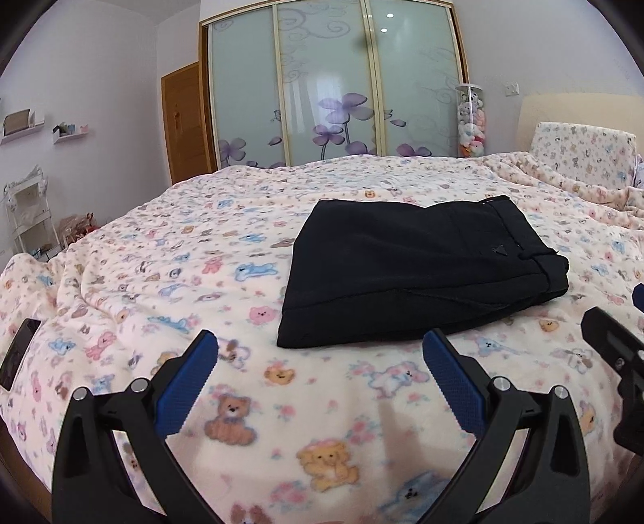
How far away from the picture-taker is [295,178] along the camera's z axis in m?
0.970

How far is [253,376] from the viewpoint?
158 millimetres

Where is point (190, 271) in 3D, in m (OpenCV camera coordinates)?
(-0.183, 0.013, 0.311)

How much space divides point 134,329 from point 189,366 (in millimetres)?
180

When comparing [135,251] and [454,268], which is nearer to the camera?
[454,268]

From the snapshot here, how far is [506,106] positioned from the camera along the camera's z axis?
1176 mm

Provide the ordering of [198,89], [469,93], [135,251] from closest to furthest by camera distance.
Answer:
[135,251]
[469,93]
[198,89]

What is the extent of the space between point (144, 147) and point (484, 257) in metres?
3.449

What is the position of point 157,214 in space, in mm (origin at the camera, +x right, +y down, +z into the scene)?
(-486, -142, 608)

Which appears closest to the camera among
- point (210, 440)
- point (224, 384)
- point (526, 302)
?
point (210, 440)

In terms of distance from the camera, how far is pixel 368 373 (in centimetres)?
15.3

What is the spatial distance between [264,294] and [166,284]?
157 millimetres

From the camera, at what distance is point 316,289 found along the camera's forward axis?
22.5cm

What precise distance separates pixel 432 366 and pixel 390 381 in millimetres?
57

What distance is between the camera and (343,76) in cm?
174.1

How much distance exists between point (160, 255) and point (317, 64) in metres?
2.185

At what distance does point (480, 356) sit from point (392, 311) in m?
0.080

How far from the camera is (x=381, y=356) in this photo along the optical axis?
17.0 centimetres

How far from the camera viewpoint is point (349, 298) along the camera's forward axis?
198 millimetres

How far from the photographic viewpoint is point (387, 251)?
0.785 ft

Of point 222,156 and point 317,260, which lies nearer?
point 317,260

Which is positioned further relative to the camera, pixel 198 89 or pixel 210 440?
pixel 198 89

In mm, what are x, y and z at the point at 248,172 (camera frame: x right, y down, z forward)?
(-338, -409, 1056)
